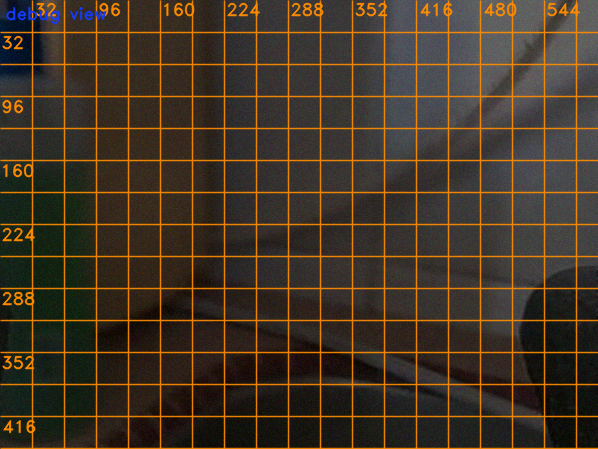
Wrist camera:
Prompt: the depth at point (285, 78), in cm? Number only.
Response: 53.8

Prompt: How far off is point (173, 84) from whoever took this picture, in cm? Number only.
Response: 49.1

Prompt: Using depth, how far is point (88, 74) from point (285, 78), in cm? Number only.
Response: 16.0

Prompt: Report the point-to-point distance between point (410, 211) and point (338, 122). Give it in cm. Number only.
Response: 7.3

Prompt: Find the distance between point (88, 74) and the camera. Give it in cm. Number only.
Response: 41.4

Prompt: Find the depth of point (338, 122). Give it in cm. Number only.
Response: 52.8

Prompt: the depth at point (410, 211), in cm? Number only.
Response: 52.2

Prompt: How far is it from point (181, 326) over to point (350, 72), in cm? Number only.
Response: 19.3

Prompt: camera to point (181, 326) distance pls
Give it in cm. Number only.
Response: 50.4

